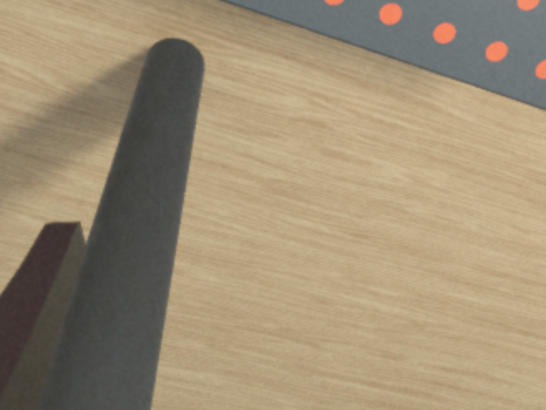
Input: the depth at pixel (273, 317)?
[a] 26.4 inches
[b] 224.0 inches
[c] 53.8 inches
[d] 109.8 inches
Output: c
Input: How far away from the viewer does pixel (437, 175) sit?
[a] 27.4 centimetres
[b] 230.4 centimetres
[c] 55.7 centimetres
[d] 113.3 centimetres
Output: d
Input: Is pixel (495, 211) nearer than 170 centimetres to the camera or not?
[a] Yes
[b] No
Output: a
